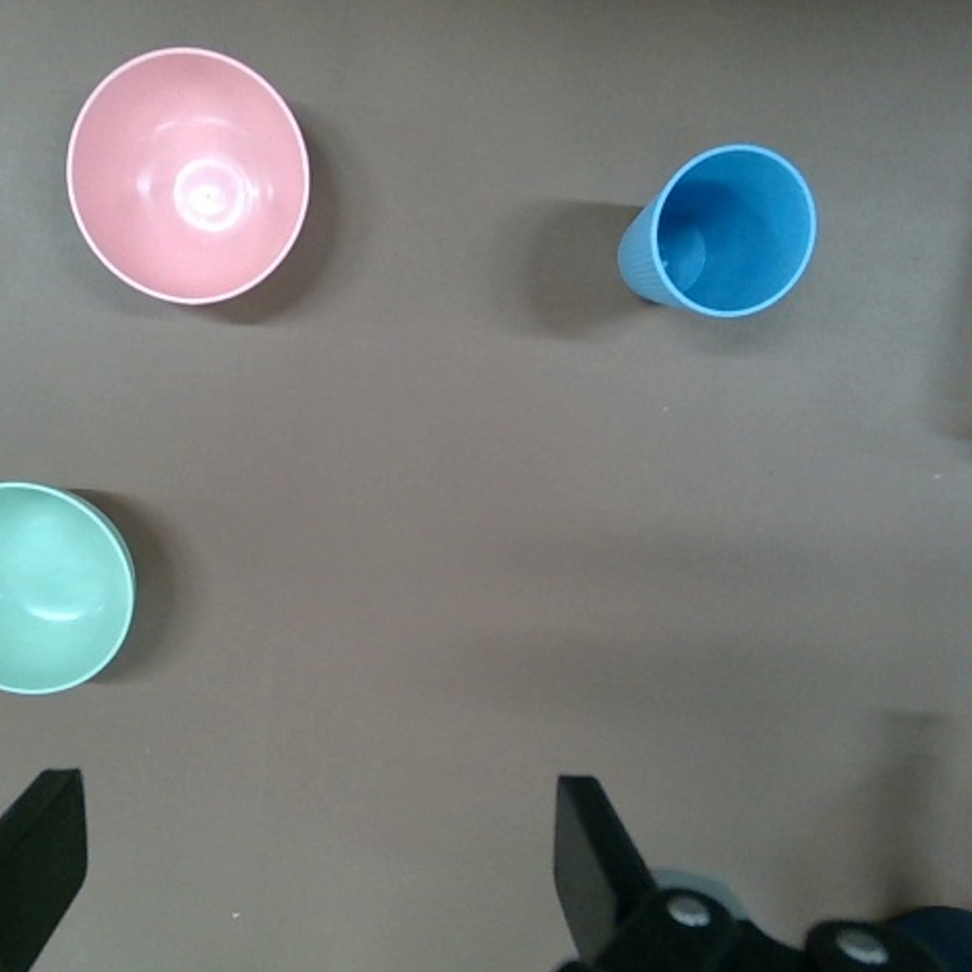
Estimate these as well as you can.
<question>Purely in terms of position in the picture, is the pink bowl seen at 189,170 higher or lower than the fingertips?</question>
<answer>The pink bowl seen at 189,170 is higher in the picture.</answer>
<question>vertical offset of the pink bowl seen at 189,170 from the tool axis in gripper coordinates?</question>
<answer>Go 22.0 centimeters up.</answer>
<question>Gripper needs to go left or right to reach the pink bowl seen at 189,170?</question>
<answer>Should be left.</answer>
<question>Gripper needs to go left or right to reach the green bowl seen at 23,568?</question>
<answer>Should be left.</answer>
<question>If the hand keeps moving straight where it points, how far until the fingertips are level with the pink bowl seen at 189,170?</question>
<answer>It's 34.5 centimeters.</answer>
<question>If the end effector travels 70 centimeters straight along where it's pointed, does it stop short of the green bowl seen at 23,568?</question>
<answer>no</answer>
